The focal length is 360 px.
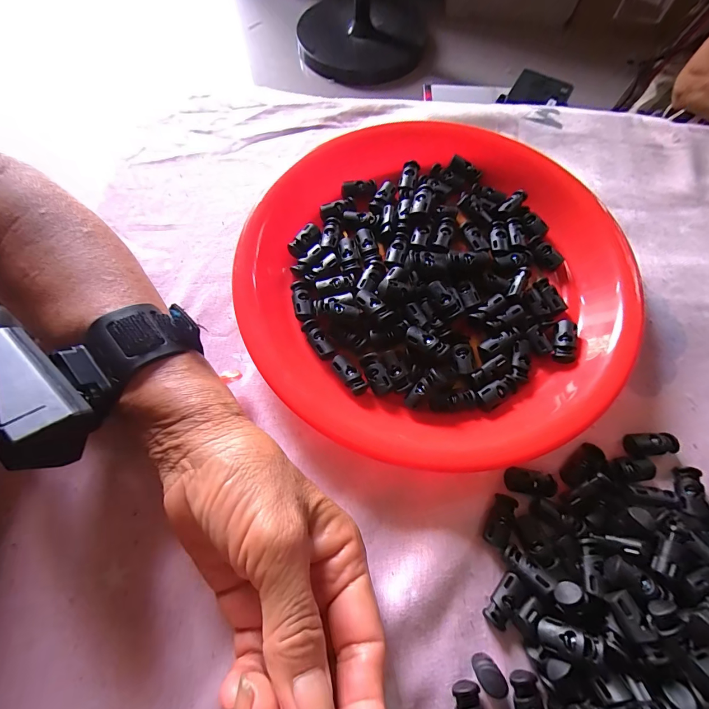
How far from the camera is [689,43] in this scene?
536mm

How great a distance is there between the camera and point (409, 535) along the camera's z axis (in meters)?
0.205

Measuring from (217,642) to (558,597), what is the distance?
0.568ft

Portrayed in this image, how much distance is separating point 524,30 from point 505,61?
10.2 cm

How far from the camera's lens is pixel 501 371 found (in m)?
0.228

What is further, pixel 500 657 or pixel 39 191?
pixel 39 191

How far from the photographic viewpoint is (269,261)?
25.8 centimetres

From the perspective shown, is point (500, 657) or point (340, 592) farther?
point (500, 657)

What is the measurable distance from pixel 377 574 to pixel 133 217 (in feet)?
0.997

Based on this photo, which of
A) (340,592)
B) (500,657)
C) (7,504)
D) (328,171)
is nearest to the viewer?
(340,592)

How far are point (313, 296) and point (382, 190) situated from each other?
0.344 feet

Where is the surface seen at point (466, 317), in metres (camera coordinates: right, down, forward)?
(0.074, -0.025, 0.240)

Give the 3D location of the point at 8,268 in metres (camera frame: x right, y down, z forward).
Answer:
(-0.190, -0.047, 0.199)

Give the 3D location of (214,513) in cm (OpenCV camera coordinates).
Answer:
(-5.8, 6.5, 14.9)

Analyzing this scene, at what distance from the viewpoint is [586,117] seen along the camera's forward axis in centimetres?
31.6

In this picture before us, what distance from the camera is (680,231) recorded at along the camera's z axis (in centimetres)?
28.2

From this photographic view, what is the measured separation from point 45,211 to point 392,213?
0.214 m

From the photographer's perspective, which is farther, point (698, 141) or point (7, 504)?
point (698, 141)

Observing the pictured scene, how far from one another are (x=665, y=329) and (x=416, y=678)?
10.36 inches

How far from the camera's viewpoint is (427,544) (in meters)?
0.200

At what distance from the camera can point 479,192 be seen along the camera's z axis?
11.06 inches

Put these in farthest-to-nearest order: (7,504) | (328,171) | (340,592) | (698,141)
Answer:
(698,141)
(328,171)
(7,504)
(340,592)

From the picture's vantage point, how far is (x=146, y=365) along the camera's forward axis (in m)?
0.183
